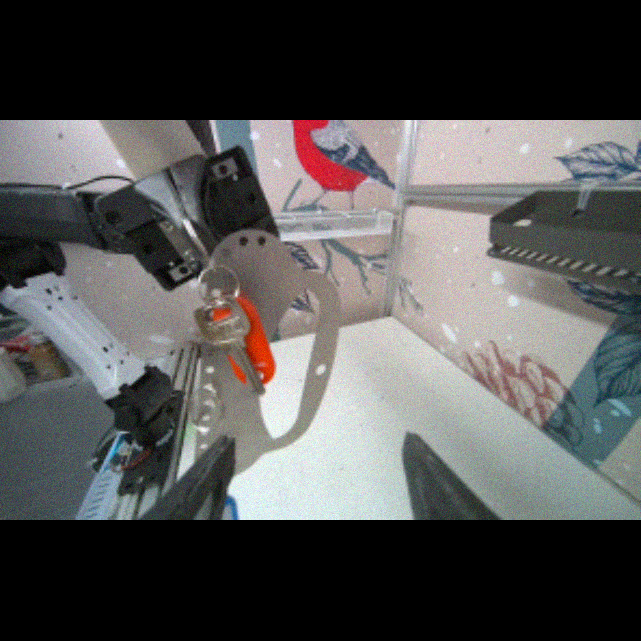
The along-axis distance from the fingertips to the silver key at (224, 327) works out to 32 mm.
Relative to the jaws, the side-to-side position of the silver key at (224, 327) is 44 mm left.
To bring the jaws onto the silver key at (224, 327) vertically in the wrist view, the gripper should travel 35 mm up.
